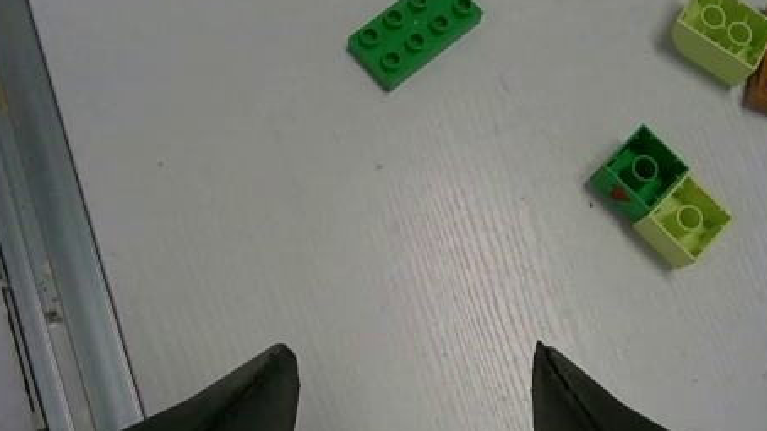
If the lime brick near (720, 32) were spun around to face directly toward the small green brick near (435, 12), which side of the picture would it be facing, right or left?
Answer:
left
Imagine showing someone this image flipped left-to-right; which object would they see farther right, the small green brick near (435, 12) or the lime brick near (720, 32)?
Answer:
the small green brick
